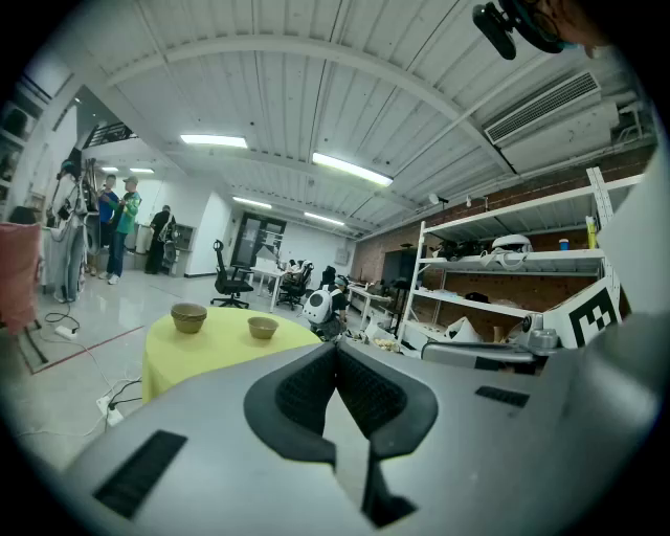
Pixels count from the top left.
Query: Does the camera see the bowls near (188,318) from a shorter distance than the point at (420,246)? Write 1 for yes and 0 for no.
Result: 1
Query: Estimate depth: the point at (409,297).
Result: approximately 6.8 feet
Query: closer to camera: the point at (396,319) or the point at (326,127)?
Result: the point at (326,127)
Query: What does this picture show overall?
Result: A wide fisheye view from a gripper shows a bright workshop-like room with a cloth-covered round table, office chairs, metal shelves and a few people in the background.
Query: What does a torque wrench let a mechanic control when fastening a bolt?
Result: It lets the mechanic control how tightly the bolt is turned.
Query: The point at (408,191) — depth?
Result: approximately 9.7 feet
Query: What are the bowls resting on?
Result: A table with a yellow cloth
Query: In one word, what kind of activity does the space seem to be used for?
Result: Robotics
